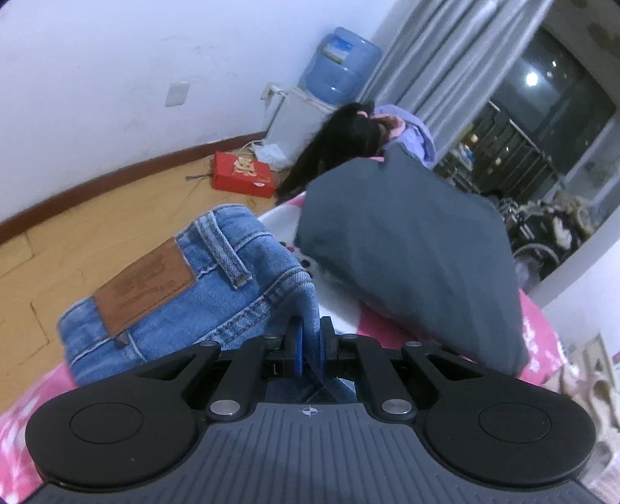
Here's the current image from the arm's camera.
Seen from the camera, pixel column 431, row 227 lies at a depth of 0.294 m.
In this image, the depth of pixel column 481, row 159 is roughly 2.526 m.
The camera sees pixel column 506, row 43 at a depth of 0.844 m.
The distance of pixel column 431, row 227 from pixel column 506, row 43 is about 1.366 m.
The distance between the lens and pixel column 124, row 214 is 0.788 m.
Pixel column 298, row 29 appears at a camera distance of 0.925 m.
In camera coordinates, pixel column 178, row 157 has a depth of 1.010 m.
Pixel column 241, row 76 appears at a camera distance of 0.943 m.
